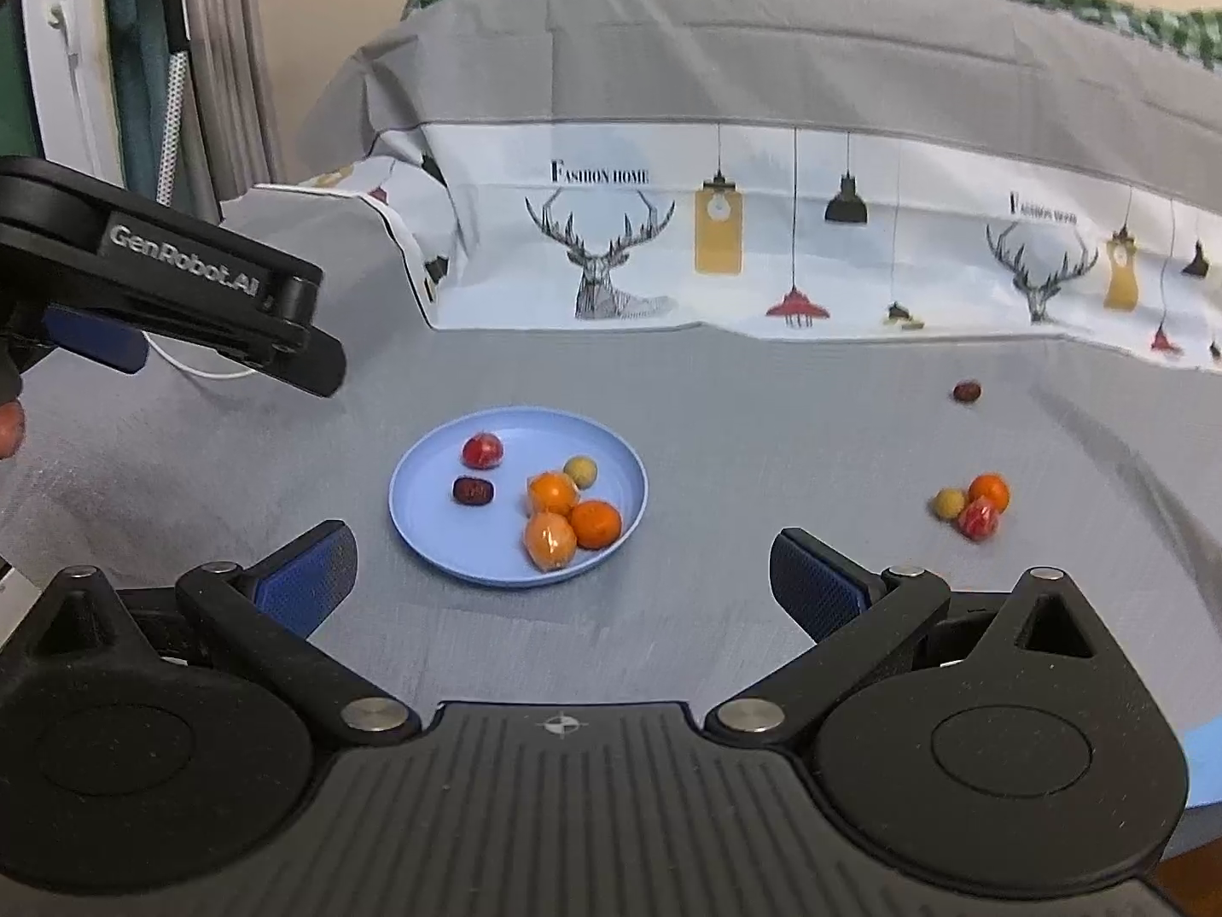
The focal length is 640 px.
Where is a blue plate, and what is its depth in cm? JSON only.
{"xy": [434, 534], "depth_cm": 46.8}
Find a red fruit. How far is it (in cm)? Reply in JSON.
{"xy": [980, 517], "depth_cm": 41.8}
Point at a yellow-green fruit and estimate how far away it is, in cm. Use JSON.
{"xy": [580, 469], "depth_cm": 51.0}
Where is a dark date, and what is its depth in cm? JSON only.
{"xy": [472, 491], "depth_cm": 48.8}
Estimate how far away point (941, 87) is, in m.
0.652
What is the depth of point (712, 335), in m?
0.714
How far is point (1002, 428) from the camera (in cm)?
53.3
